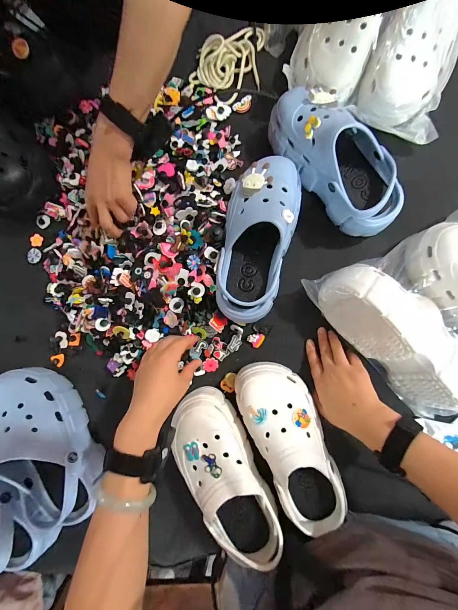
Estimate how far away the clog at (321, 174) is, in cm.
42.7
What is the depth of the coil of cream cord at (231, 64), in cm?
48.7
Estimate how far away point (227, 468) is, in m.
0.37
